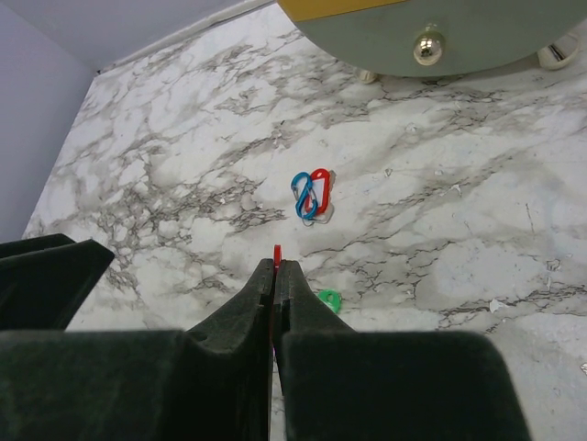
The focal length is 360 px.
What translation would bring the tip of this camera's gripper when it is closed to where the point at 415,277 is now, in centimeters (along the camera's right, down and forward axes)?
(9.5, 2.2, 11.5)

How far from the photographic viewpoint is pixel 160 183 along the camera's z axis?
47.3 centimetres

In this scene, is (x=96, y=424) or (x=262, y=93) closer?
(x=96, y=424)

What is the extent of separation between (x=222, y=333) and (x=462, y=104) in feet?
0.972

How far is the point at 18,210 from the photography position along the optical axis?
25.83 inches

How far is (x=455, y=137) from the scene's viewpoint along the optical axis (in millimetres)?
289

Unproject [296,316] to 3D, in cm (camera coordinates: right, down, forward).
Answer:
(0.0, 2.3, 8.7)

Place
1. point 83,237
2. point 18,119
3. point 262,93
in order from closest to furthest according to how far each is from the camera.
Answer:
point 262,93, point 83,237, point 18,119

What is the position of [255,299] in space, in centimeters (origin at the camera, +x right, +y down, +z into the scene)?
(-1.1, 2.1, 10.0)

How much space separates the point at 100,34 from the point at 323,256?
26.49 inches

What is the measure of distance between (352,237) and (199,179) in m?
0.219

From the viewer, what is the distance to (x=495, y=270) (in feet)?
0.786

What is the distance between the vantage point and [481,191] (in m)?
0.263

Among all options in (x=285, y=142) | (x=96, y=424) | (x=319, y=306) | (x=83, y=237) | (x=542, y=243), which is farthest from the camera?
(x=83, y=237)

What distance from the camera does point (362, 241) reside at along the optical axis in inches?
11.67

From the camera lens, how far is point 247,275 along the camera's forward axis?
34.3 centimetres

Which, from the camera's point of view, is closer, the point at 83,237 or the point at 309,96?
the point at 309,96

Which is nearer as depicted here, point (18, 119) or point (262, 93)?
point (262, 93)

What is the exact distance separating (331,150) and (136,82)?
1.501 feet

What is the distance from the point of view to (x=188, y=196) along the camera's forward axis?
434 millimetres

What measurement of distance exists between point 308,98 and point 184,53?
0.986 feet

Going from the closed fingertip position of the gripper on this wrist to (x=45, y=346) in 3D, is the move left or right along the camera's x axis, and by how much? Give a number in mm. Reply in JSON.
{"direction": "left", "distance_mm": 16}

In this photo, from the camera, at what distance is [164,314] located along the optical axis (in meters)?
0.379

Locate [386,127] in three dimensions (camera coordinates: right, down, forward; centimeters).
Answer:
(8.3, -8.6, 32.8)

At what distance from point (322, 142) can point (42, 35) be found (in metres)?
0.688

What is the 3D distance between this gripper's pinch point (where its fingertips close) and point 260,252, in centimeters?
19.9

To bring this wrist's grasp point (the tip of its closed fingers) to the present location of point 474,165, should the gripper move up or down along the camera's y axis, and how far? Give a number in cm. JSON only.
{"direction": "up", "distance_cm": 6.1}
